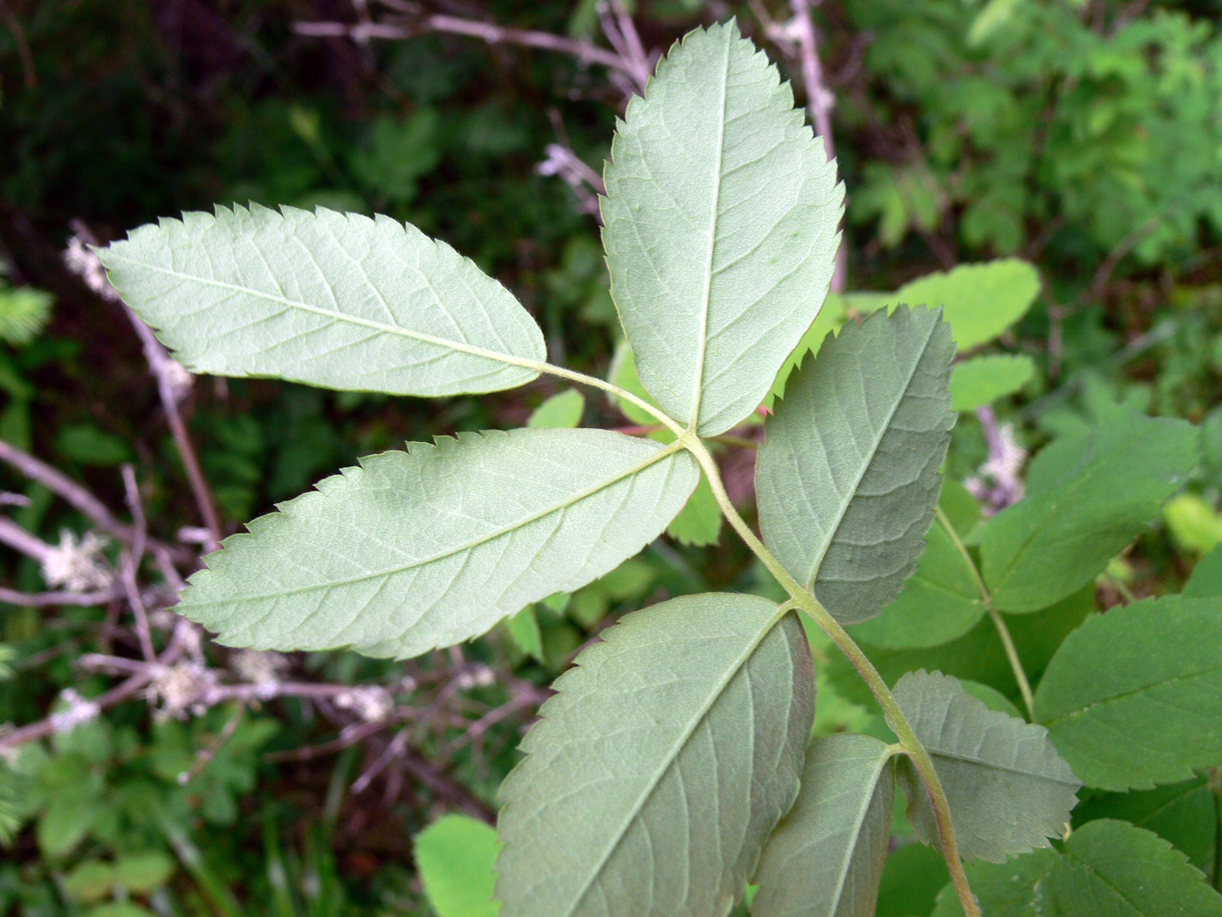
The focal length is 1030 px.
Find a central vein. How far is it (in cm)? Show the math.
Location: (714, 244)
Edges: (696, 427), (729, 42)
Size in the image = sqrt((729 - 696)**2 + (427 - 42)**2) = 386 px
Physical size ~ 3.3 cm
Depth = focal length * physical size / size in the image = 1030 * 3.3 / 386 = 8.8 cm
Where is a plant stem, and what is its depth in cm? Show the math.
Location: (996, 617)
Edges: (940, 506), (1033, 721)
Size in the image = sqrt((1033 - 940)**2 + (721 - 506)**2) = 234 px
Physical size ~ 2.5 cm
Depth = focal length * physical size / size in the image = 1030 * 2.5 / 234 = 11.0 cm
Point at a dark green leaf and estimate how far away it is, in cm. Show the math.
Location: (1083, 507)
Edges: (990, 590), (1185, 422)
Size in the image = sqrt((1185 - 990)**2 + (590 - 422)**2) = 257 px
Physical size ~ 2.8 cm
Depth = focal length * physical size / size in the image = 1030 * 2.8 / 257 = 11.2 cm
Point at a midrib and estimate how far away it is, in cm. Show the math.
Location: (458, 548)
Edges: (191, 607), (678, 449)
Size in the image = sqrt((678 - 191)**2 + (607 - 449)**2) = 512 px
Physical size ~ 4.3 cm
Depth = focal length * physical size / size in the image = 1030 * 4.3 / 512 = 8.7 cm
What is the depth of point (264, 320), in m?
0.084
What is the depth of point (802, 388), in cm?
8.7
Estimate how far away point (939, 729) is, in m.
0.086
